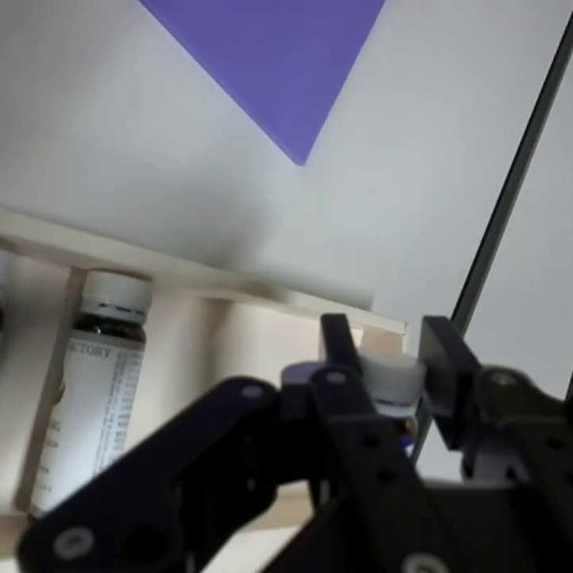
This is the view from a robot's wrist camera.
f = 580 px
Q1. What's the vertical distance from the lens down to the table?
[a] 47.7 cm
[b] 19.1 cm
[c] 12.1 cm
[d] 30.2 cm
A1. [b]

